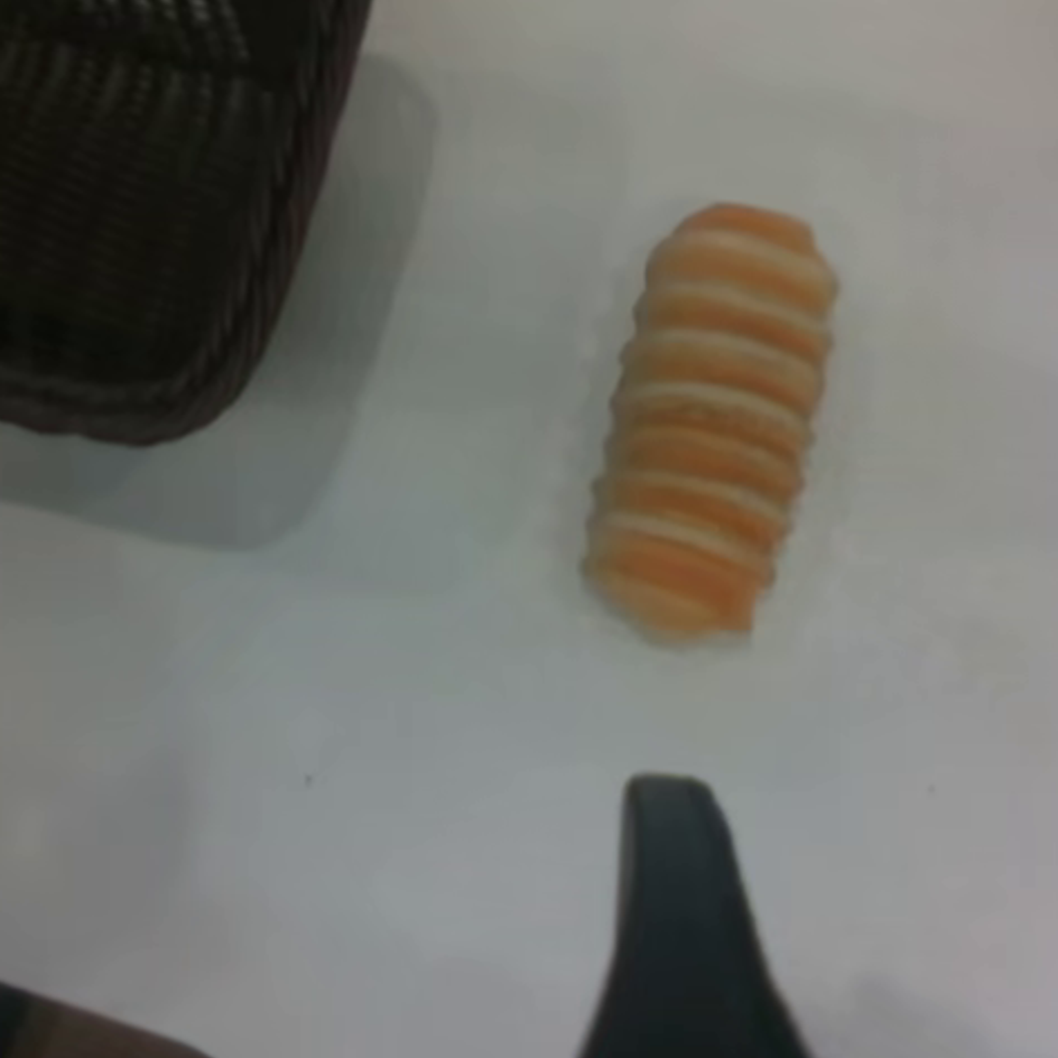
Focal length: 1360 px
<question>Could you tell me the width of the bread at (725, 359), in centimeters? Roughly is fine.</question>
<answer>Somewhere near 6 centimeters.</answer>
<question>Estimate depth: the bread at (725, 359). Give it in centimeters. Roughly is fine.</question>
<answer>Depth: 42 centimeters.</answer>
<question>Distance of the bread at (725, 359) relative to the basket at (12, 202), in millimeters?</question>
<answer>Looks like 266 millimeters.</answer>
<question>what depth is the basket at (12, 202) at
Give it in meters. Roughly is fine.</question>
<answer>Its depth is about 0.50 meters.</answer>
